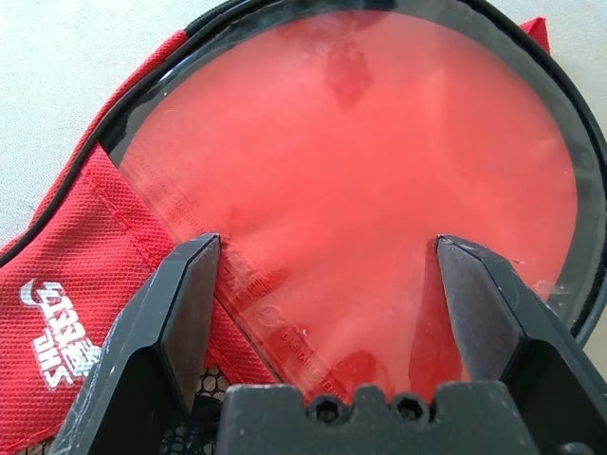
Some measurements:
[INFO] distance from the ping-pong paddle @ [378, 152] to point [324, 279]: 5.1 centimetres.
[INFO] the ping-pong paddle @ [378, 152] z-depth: 13.7 centimetres.
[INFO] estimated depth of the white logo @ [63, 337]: 10.3 centimetres.
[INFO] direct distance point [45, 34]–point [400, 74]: 15.2 centimetres.
